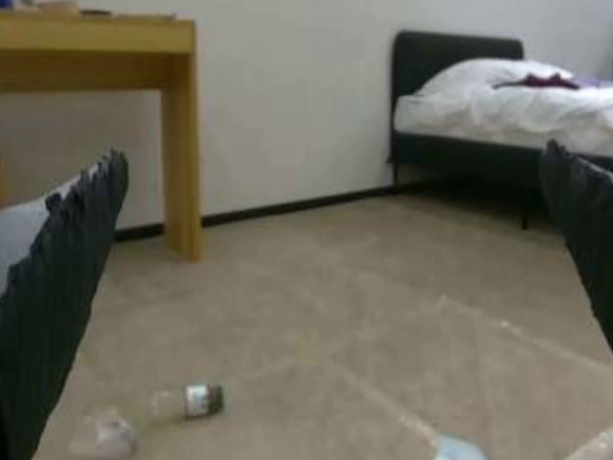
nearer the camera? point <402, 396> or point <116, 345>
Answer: point <402, 396>
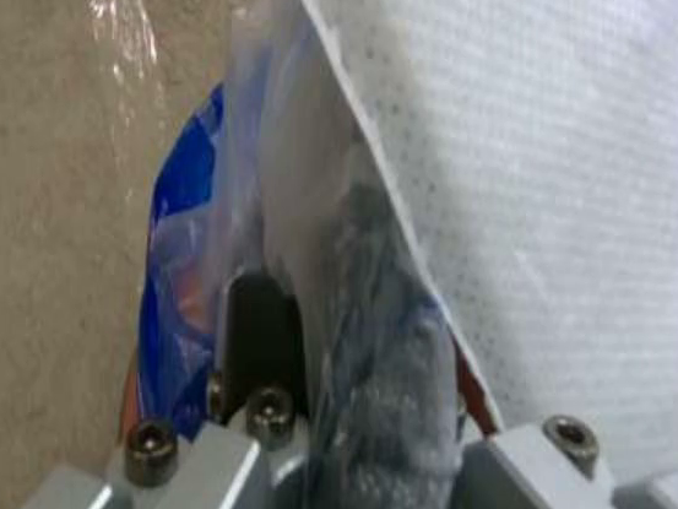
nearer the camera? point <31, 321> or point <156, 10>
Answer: point <31, 321>
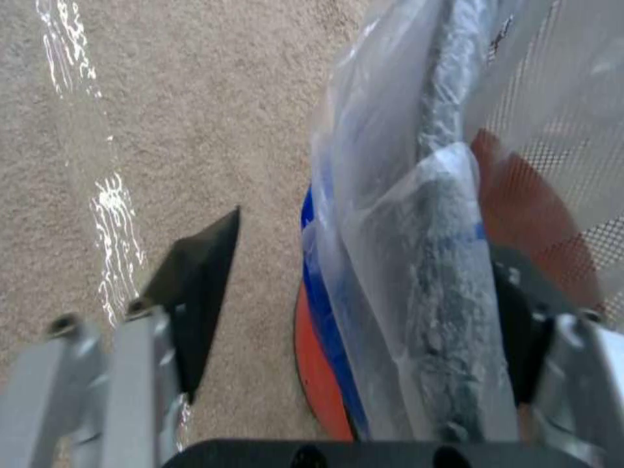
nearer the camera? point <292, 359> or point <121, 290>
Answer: point <121, 290>
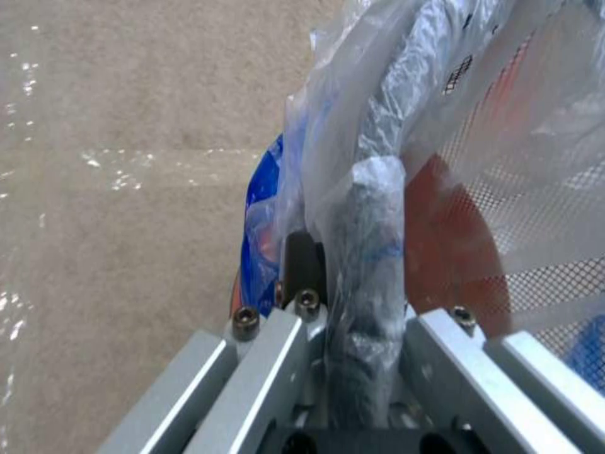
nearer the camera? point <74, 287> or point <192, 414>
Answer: point <192, 414>
